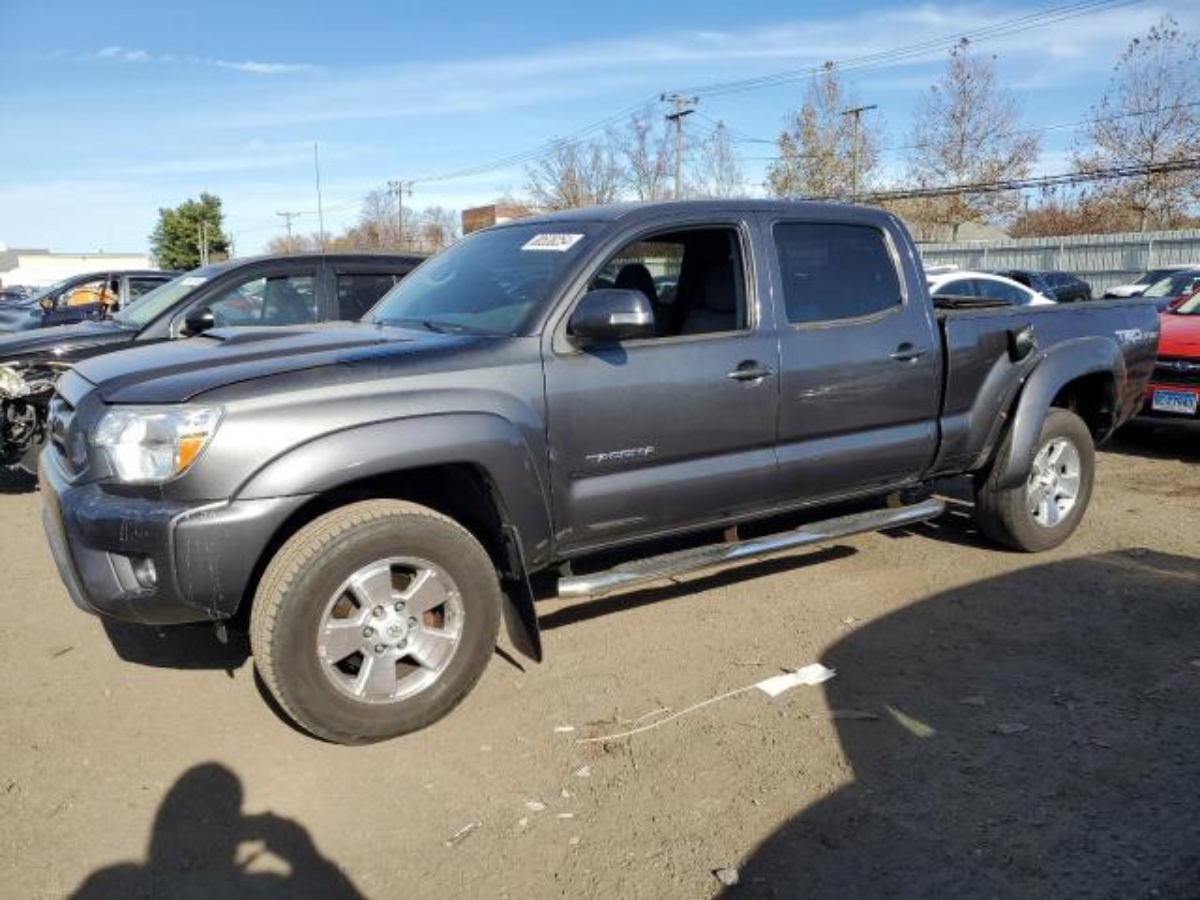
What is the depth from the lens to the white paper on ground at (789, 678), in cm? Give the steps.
Edges: (758, 690), (833, 669)
Real size parallel to the image plane ≈ 32.0 cm
Size in the image = √((833 − 758)² + (690 − 669)²) = 78 px
Focal length ≈ 950 px
Distance = focal length × real size ÷ size in the image = 950 × 32.0 ÷ 78 = 389.7 cm
